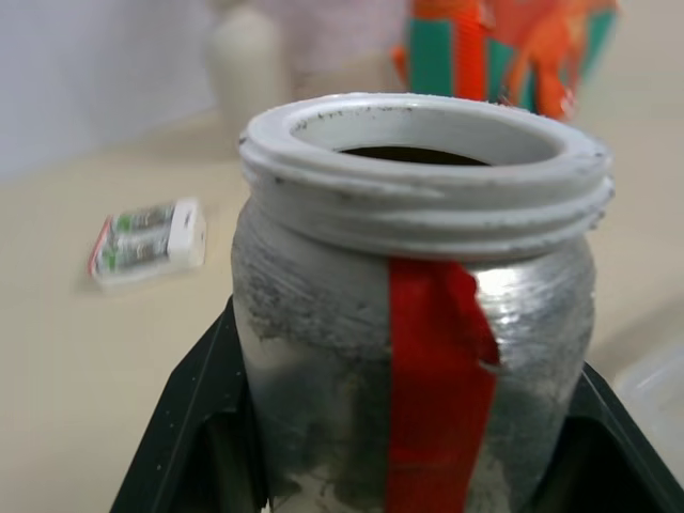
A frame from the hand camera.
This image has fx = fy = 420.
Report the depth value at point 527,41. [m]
0.291m
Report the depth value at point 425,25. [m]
0.277m
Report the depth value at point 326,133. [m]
0.064m
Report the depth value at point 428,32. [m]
0.279m
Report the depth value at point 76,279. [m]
0.323m
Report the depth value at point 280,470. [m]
0.061m
